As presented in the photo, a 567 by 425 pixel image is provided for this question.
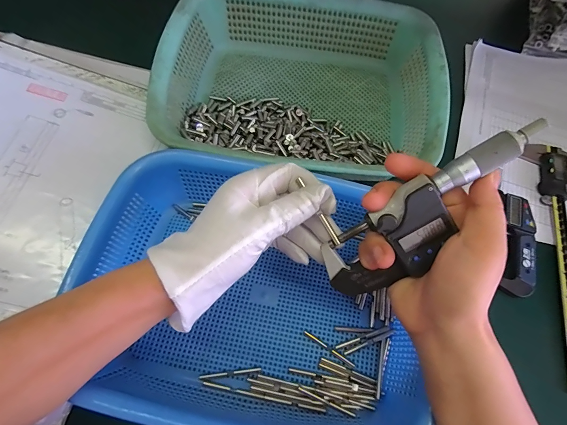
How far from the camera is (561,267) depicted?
0.327 meters

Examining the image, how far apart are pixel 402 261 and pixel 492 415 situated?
10.3cm

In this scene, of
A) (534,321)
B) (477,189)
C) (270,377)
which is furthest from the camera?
(534,321)

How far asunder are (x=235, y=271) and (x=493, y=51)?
0.500 m

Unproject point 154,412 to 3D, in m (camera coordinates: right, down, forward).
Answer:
(-0.086, 0.135, 0.222)

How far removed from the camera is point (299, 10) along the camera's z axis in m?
0.380

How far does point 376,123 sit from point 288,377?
301 mm

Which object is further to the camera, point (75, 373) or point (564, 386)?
point (564, 386)

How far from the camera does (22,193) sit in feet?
0.987

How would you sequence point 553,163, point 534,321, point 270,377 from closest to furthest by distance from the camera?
point 270,377, point 534,321, point 553,163

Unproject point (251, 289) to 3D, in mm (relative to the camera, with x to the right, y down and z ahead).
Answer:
(-30, 75, 313)

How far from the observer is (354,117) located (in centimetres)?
39.7

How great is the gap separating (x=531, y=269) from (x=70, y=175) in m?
0.471

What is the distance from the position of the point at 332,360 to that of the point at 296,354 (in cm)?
3.3

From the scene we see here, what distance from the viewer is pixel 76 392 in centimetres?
21.3

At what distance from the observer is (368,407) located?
27.3 centimetres

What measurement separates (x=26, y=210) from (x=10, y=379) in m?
0.170

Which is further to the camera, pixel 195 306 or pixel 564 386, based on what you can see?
pixel 564 386

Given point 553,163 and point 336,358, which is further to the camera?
point 553,163

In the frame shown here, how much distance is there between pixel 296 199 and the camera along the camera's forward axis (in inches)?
8.32

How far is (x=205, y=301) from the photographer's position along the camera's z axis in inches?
7.92

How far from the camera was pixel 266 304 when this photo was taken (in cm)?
31.0

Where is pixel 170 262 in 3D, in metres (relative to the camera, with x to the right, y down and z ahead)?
(-0.067, 0.030, 0.196)
